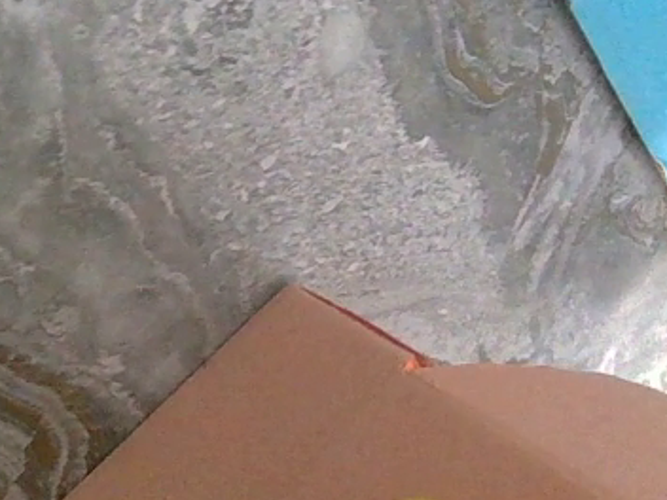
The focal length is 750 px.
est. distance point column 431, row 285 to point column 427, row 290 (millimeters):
2
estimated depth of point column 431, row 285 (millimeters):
203
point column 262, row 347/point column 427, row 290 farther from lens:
point column 427, row 290
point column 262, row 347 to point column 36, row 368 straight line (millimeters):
44
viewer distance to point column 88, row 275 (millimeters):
123
